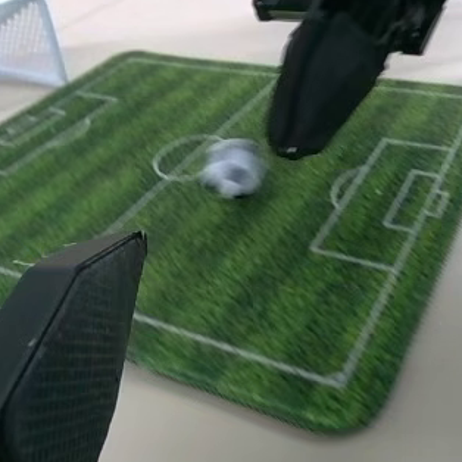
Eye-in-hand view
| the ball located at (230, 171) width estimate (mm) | 25 |
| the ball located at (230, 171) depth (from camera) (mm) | 223 |
